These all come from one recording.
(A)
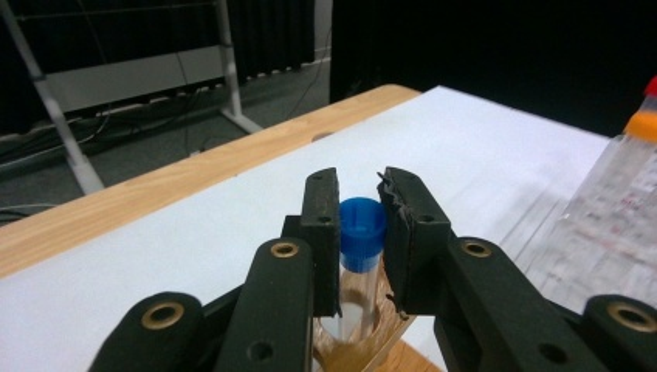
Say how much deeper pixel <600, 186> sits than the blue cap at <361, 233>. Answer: ~136mm
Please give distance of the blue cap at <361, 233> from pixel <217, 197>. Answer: ~252mm
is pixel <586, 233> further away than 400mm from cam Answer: no
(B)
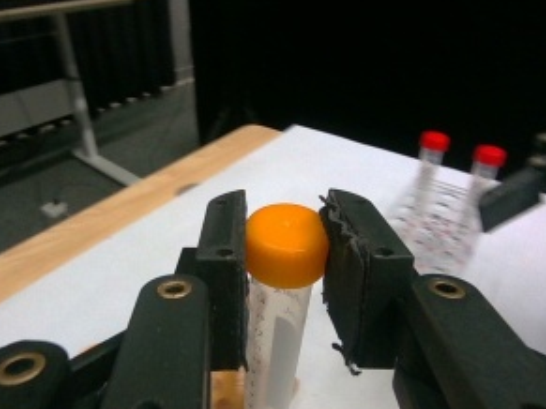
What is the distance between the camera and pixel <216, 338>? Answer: ~77mm
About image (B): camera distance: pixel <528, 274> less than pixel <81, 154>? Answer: yes
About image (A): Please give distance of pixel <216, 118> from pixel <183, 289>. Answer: ~1732mm
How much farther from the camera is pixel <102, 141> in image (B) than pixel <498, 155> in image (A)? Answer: 1650mm
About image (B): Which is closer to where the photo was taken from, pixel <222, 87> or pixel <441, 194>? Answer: pixel <441, 194>
